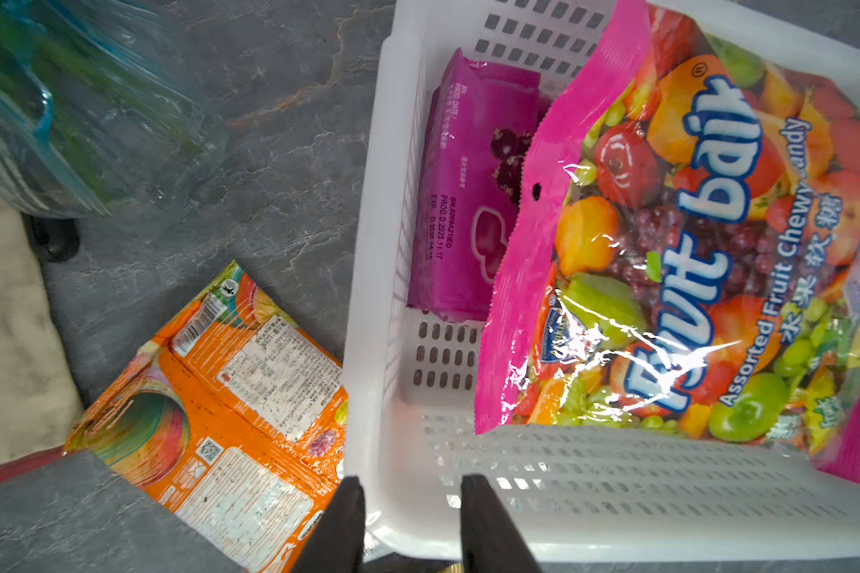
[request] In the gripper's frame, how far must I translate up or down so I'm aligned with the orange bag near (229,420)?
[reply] 6.5 cm down.
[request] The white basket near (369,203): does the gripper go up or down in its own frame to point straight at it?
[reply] Up.
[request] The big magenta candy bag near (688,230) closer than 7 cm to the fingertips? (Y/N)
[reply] N.
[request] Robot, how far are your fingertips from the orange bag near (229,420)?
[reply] 15.2 cm.
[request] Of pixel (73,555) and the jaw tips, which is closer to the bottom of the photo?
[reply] Pixel (73,555).
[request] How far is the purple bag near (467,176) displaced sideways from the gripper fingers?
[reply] 3.2 cm to the right.
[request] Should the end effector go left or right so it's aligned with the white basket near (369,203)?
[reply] Left.
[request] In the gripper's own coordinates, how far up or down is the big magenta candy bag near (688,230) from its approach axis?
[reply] 4.0 cm up.
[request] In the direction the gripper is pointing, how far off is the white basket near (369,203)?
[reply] 8.5 cm.
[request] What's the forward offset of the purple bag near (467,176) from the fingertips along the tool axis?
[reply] 13.4 cm.
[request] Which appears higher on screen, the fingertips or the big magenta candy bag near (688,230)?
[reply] The big magenta candy bag near (688,230).
